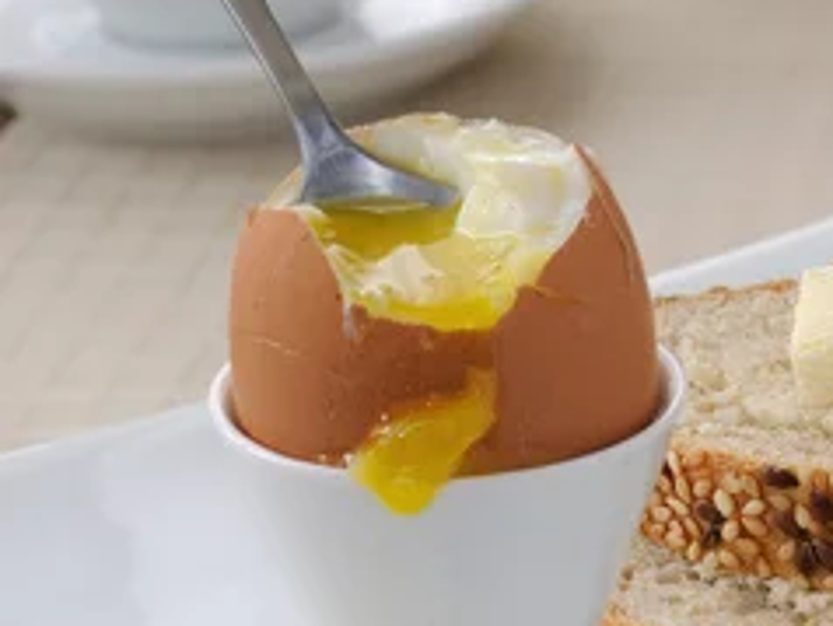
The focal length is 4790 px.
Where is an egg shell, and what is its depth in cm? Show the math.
Position in the image: (407, 365)
Edges: (232, 347), (656, 347)
Size in pixels = 656 - 232 = 424 px
Real size: about 4.5 cm
Distance = focal length * real size / size in pixels = 4790 * 4.5 / 424 = 50.8 cm
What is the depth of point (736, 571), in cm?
59.6
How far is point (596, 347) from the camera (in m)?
0.51
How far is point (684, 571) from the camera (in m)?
0.60
